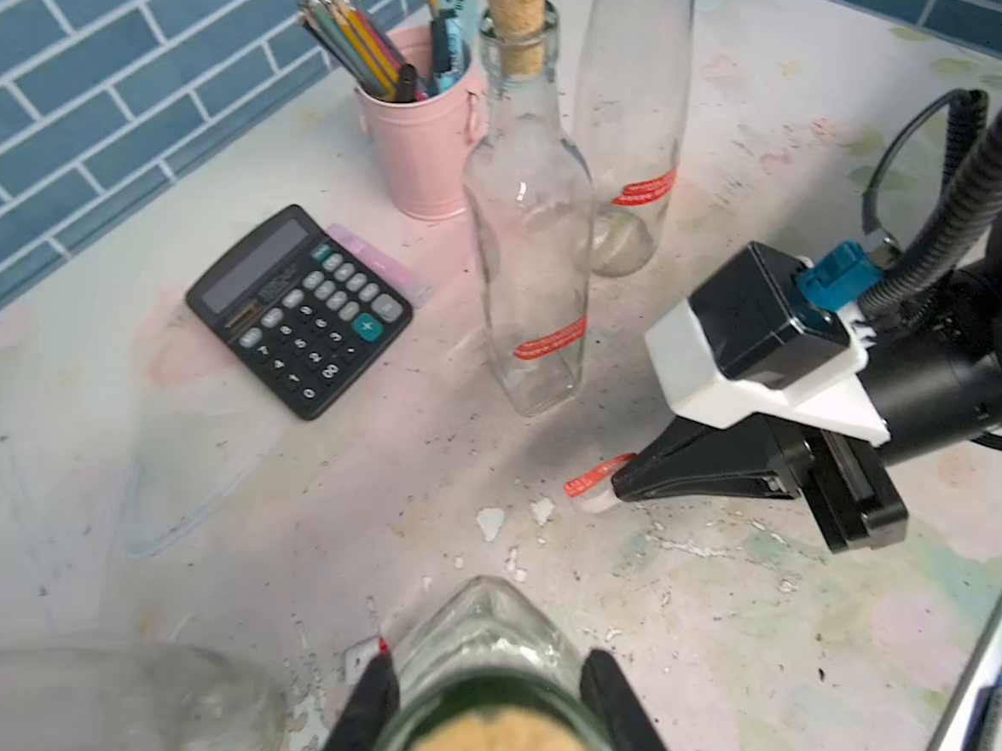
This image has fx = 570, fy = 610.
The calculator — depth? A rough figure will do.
I'd say 45 cm.
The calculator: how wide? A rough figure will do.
Somewhere near 15 cm.
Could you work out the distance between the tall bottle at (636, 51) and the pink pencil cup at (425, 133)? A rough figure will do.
It comes to 18 cm.
